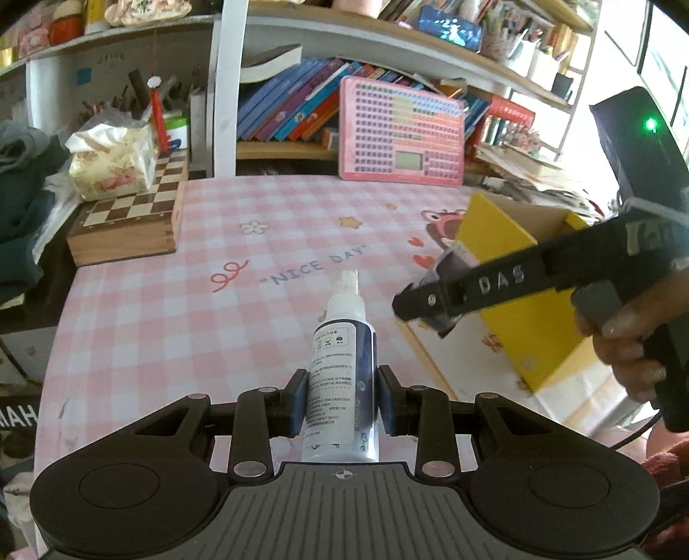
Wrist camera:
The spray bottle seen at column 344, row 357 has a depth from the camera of 13.3 centimeters.
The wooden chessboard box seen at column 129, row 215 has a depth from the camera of 31.8 centimeters.
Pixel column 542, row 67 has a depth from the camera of 55.0 centimeters.
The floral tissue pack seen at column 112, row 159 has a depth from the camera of 30.3 centimeters.
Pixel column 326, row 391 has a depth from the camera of 12.2 centimeters.
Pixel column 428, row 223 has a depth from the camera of 52.3 centimeters.
